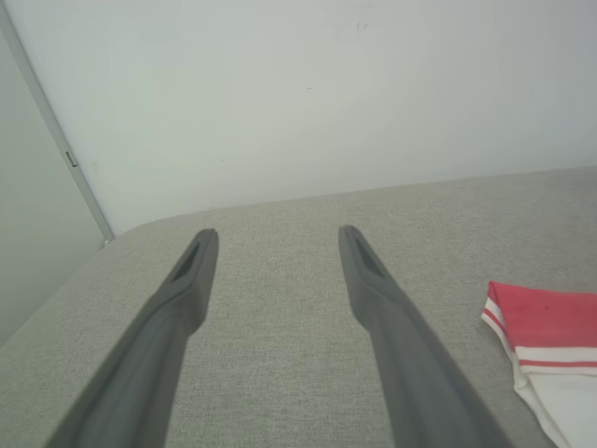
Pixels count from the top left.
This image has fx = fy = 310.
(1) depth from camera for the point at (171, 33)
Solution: From the viewpoint of this photo, the point at (171, 33) is 566 mm away.
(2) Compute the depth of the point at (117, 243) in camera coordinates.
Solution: As far as I can tell, the point at (117, 243) is 505 mm from the camera.
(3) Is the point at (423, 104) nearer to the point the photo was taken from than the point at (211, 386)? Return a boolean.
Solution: false
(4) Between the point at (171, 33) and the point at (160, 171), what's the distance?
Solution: Measured point to point, the point at (171, 33) and the point at (160, 171) are 297 mm apart.
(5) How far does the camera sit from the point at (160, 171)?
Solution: Along the camera's viewing axis, the point at (160, 171) is 715 mm out.
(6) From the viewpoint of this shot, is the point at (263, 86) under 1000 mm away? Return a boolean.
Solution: true
